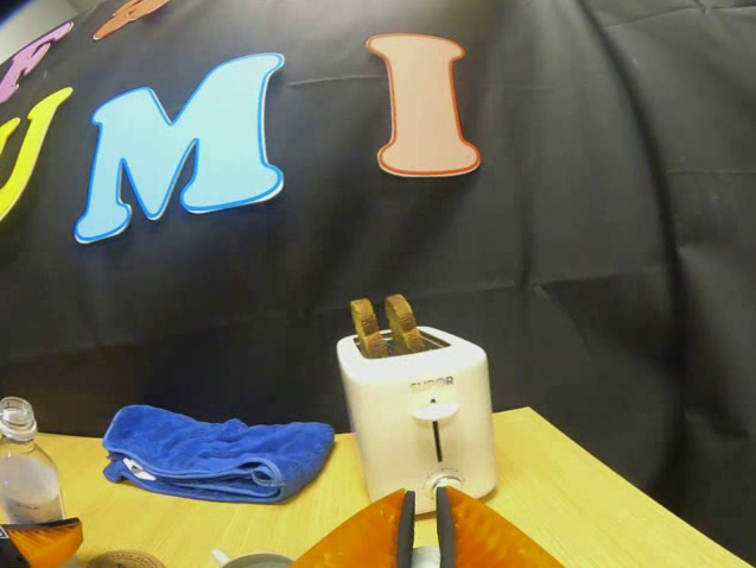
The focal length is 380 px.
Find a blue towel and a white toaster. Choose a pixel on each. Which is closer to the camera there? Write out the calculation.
Blue towel: at (232, 462), depth: about 35.6 cm
White toaster: at (415, 393), depth: about 28.7 cm
Compare the depths: 28.7 < 35.6
Closer: white toaster
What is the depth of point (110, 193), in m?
0.37
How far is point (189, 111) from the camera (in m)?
0.39
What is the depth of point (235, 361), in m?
0.47
